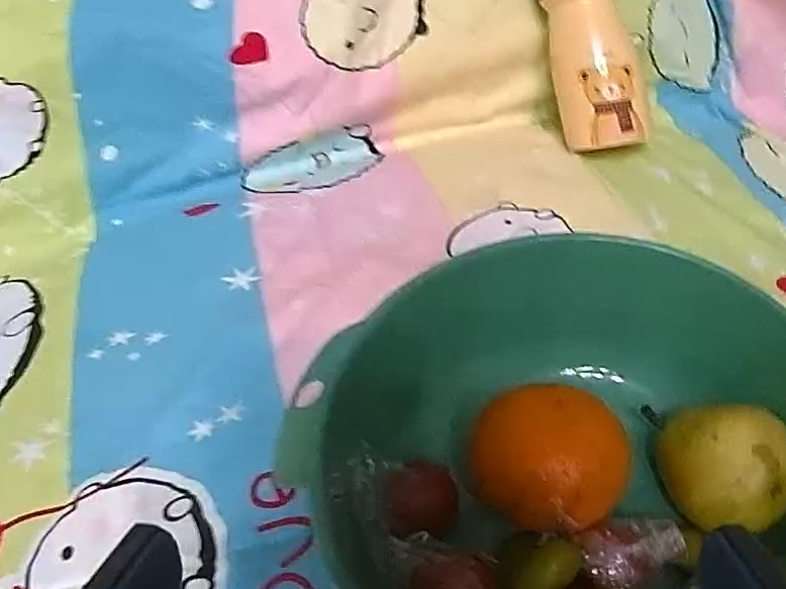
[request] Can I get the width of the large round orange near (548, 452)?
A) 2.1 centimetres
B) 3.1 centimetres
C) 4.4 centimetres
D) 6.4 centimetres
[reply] D
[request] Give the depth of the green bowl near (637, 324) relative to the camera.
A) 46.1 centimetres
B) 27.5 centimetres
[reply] B
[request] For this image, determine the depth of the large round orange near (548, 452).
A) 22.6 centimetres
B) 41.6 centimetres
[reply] A
